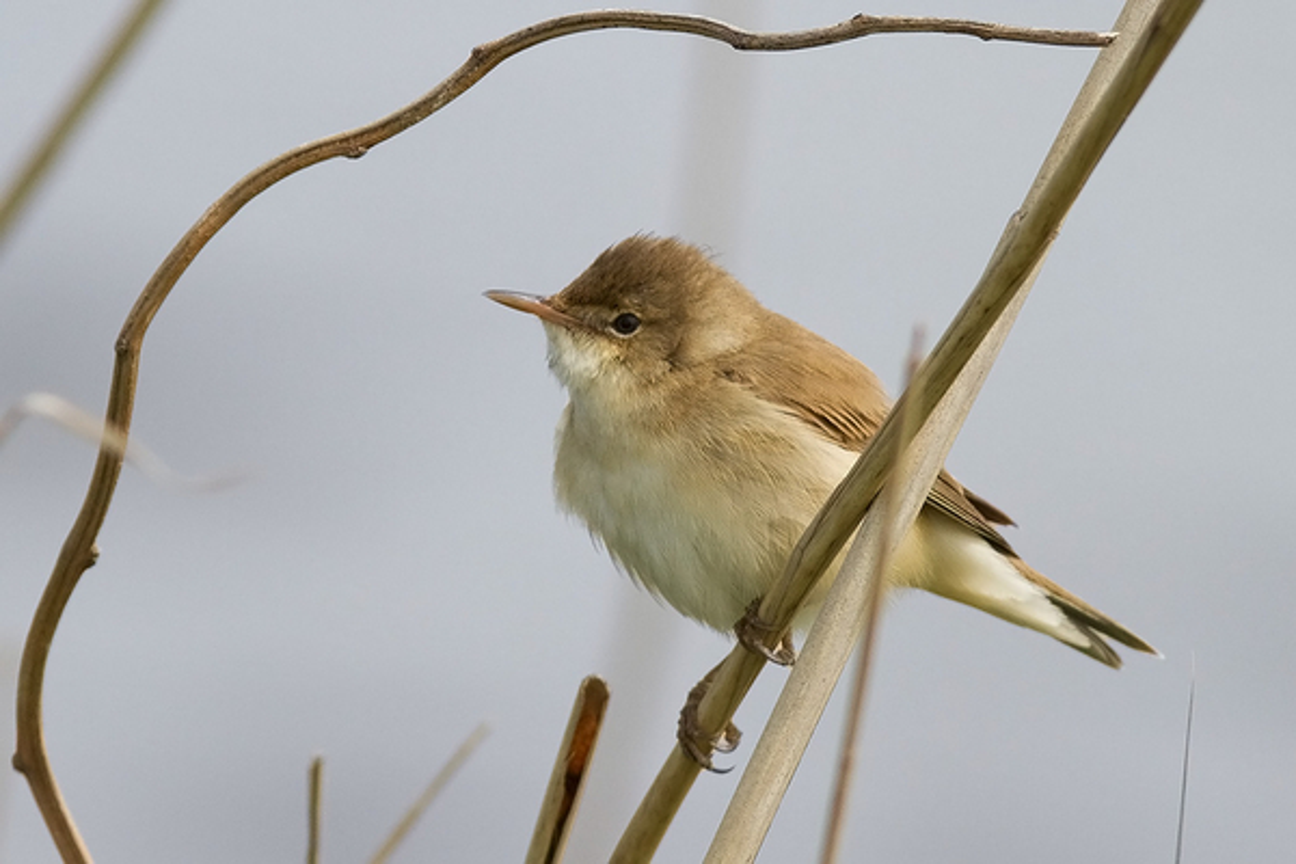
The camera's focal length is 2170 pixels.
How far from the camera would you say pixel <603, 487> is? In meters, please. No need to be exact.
0.35 m
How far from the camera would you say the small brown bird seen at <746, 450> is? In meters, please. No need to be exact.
0.34 m
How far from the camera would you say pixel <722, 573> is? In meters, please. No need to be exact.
0.34 m
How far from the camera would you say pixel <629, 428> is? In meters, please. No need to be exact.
0.34 m
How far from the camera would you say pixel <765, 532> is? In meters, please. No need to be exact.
0.33 m
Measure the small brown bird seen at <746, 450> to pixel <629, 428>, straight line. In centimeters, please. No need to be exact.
2 cm
